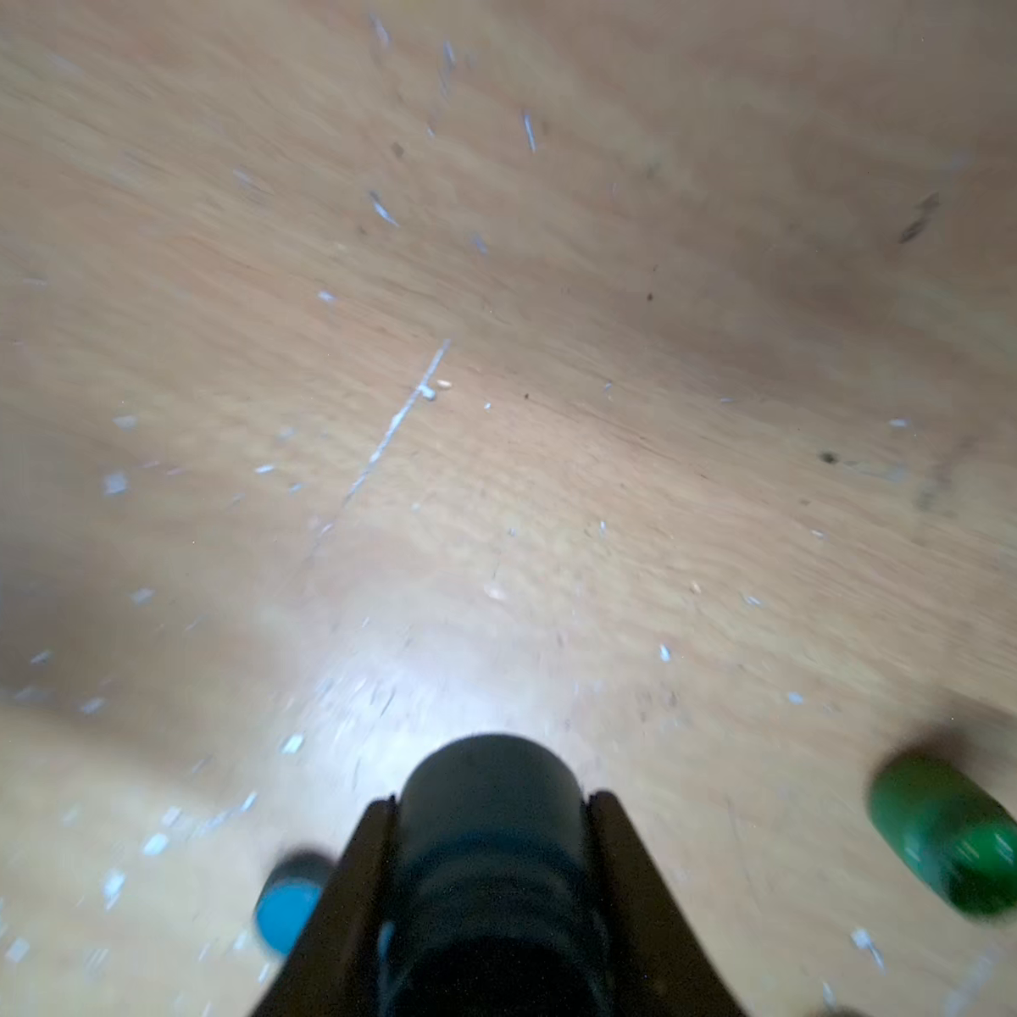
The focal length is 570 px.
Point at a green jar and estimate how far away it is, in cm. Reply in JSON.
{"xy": [947, 828], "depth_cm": 17.1}
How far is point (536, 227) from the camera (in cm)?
17.8
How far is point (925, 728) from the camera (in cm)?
19.4
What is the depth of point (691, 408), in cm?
18.3
